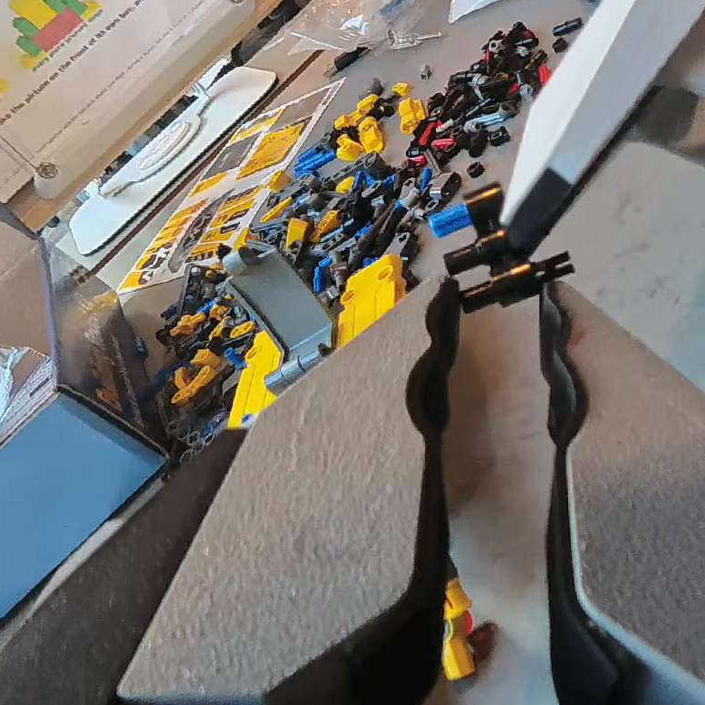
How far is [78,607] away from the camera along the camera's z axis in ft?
0.259

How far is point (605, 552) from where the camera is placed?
7.3 cm

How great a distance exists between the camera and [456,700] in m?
0.176

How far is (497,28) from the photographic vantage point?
1.409ft

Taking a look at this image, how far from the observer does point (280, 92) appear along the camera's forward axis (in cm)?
63.9

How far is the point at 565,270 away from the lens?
0.138m

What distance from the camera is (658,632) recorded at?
64mm

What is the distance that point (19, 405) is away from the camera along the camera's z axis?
18.94 inches
